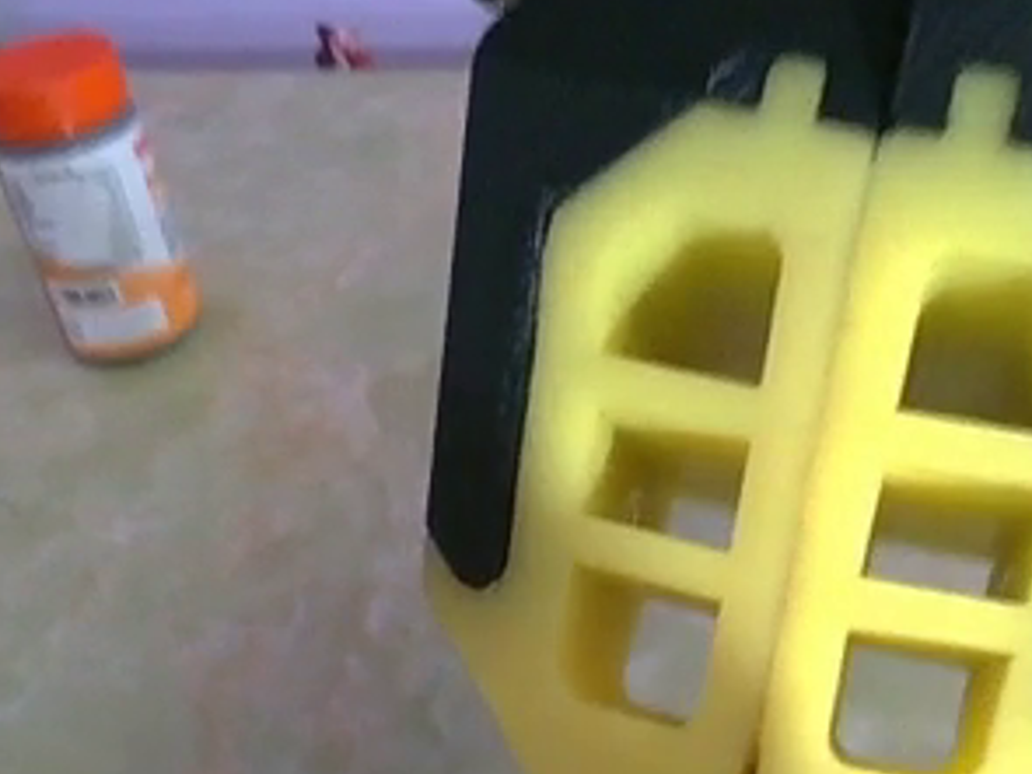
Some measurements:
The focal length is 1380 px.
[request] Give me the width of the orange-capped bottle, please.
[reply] roughly 50mm
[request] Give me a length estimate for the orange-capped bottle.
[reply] roughly 113mm
